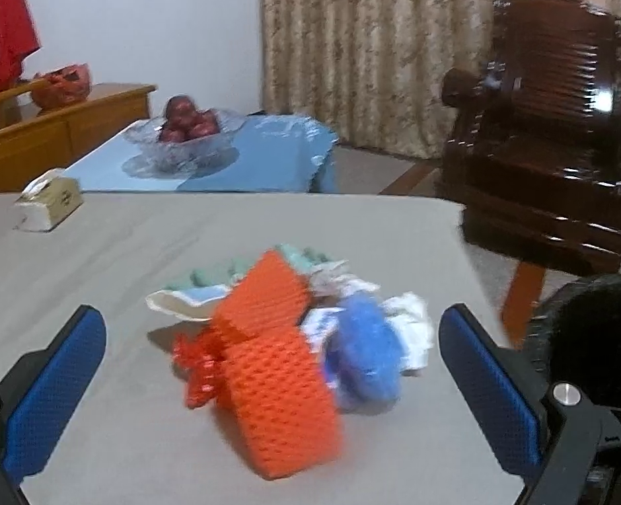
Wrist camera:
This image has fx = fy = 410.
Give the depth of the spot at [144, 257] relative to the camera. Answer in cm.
53.0 cm

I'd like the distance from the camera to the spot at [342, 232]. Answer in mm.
590 mm

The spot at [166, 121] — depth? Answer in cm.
83.9 cm

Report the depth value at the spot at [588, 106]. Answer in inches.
56.4 in

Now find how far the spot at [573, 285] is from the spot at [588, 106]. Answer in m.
1.554 m

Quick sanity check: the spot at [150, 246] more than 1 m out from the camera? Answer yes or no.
no

